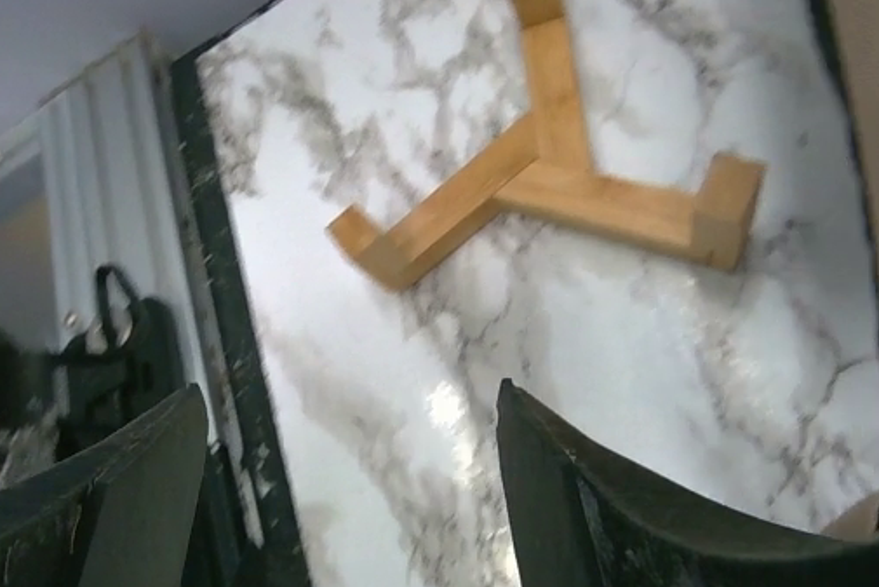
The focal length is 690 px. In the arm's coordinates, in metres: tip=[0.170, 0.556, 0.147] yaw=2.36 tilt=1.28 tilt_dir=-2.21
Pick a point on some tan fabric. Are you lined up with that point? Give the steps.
Tan fabric: pixel (864, 4)
Where the gripper would land if lowered vertically: (505, 478)
Error right in the picture ≈ 0.115 m
Error up in the picture ≈ 0.075 m
Picture right, in the arm's axes = (cos(yaw), sin(yaw)) = (cos(2.36), sin(2.36)) = (-0.710, 0.704)
Picture up, in the arm's axes = (-sin(yaw), cos(yaw)) = (-0.704, -0.710)
Move = error right × picture right + error up × picture up = 0.115 × (-0.710, 0.704) + 0.075 × (-0.704, -0.710) = (-0.134, 0.028) m
New position = tip + move = (0.170, 0.556) + (-0.134, 0.028) = (0.036, 0.584) m
Length of the move = √((-0.134)² + 0.028²) = 0.137 m
Lined up (within 0.02 m)? 0.137 ≥ 0.02, so no
